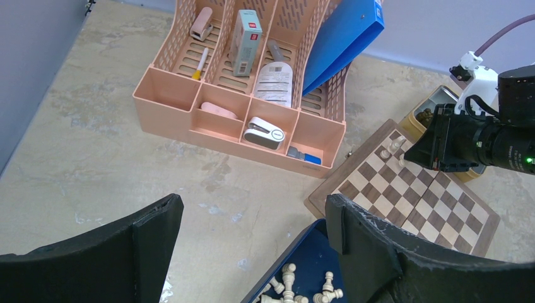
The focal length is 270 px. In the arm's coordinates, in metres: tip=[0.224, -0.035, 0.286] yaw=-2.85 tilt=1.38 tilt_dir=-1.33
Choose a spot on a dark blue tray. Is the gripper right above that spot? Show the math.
Dark blue tray: pixel (309, 252)
Spot straight below the gripper: (216, 272)
Offset right in the picture ≈ 0.138 m
Offset up in the picture ≈ 0.033 m
Picture right, in the arm's axes = (cos(yaw), sin(yaw)) = (cos(-2.85), sin(-2.85)) = (-0.958, -0.287)
Picture up, in the arm's axes = (-sin(yaw), cos(yaw)) = (0.287, -0.958)
Move = offset right * picture right + offset up * picture up = 0.138 * (-0.958, -0.287) + 0.033 * (0.287, -0.958) = (-0.123, -0.071) m
Goal = tip + move = (0.224, -0.035) + (-0.123, -0.071) = (0.101, -0.106) m
Distance to move = sqrt((-0.123)^2 + (-0.071)^2) = 0.142 m
Lined up (within 0.02 m)? 0.142 >= 0.02, so no
